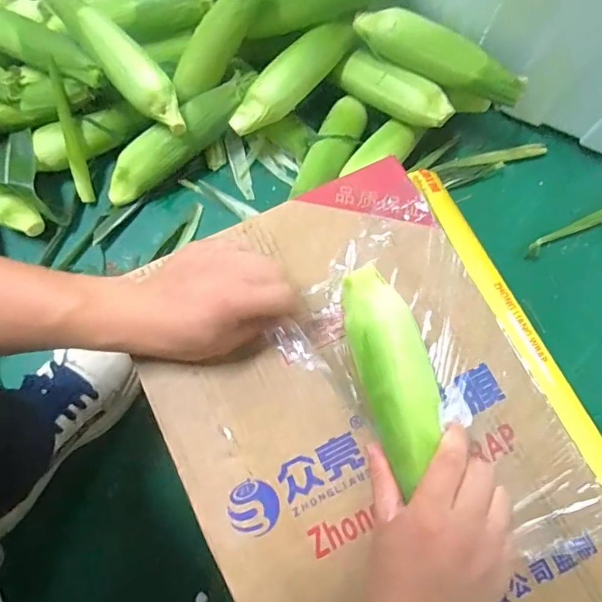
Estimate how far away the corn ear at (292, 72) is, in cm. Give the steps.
Opposite edges: (236, 133), (347, 22)
Physical span ≈ 20.1 cm
Span in pixels = √((347 − 236)² + (133 − 22)²) = 157 px
Focal length ≈ 470 px
Distance = focal length × physical span ÷ span in pixels = 470 × 20.1 ÷ 157 = 60.2 cm
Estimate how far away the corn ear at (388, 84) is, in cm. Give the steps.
Opposite edges: (340, 64), (449, 118)
Physical span ≈ 15.7 cm
Span in pixels = √((449 − 340)² + (118 − 64)²) = 122 px
Distance = focal length × physical span ÷ span in pixels = 470 × 15.7 ÷ 122 = 60.5 cm
